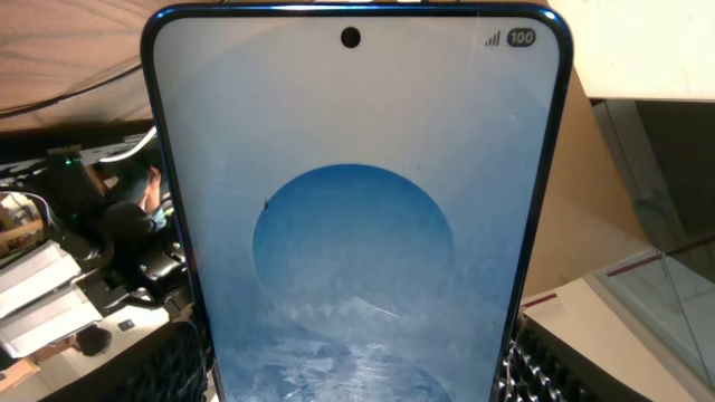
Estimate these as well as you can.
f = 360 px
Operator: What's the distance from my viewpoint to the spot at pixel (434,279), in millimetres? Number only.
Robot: 85
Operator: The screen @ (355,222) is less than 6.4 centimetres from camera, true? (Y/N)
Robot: N
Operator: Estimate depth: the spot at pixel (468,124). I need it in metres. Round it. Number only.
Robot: 0.07
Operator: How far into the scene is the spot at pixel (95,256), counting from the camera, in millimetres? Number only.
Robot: 400
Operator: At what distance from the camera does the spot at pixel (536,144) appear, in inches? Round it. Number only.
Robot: 3
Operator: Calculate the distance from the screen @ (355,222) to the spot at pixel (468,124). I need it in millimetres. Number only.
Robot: 31
